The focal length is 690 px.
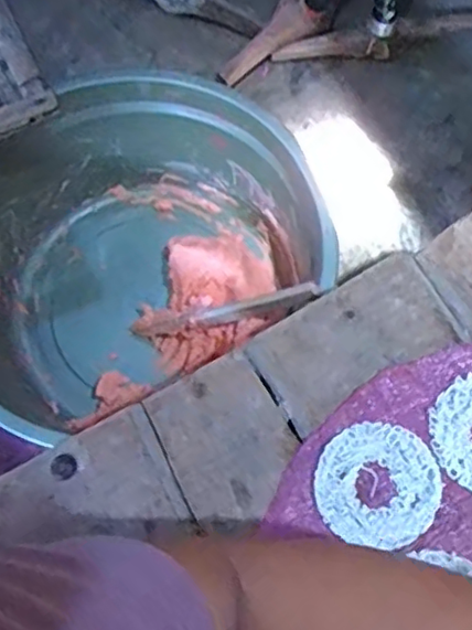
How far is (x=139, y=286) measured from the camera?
2.919ft

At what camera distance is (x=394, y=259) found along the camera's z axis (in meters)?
0.520

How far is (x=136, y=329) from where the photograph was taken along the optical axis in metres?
0.821

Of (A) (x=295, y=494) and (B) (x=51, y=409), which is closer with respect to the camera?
(A) (x=295, y=494)

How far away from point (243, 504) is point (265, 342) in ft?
0.376

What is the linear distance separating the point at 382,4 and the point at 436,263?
1.817 feet

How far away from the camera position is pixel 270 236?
2.834 ft

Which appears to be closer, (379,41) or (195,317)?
(195,317)

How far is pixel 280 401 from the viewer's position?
48.4cm

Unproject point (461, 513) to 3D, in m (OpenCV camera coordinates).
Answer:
(0.147, 0.129, 0.436)

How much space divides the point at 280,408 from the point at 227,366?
1.87 inches

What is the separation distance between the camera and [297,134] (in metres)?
0.953

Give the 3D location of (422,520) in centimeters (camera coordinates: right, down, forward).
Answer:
(12.1, 13.3, 43.4)

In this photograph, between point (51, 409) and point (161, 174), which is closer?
point (51, 409)

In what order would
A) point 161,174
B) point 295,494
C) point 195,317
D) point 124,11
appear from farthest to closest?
point 124,11
point 161,174
point 195,317
point 295,494

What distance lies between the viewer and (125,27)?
105.5cm

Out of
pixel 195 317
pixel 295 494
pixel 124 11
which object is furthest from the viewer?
pixel 124 11

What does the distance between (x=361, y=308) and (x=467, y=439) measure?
0.385 ft

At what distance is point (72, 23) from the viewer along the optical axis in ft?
3.425

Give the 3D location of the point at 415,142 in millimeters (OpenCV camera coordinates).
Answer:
(241, -231, 928)

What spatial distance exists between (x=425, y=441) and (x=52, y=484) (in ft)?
0.832

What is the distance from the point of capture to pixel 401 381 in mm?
470

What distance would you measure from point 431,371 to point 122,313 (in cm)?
49.7
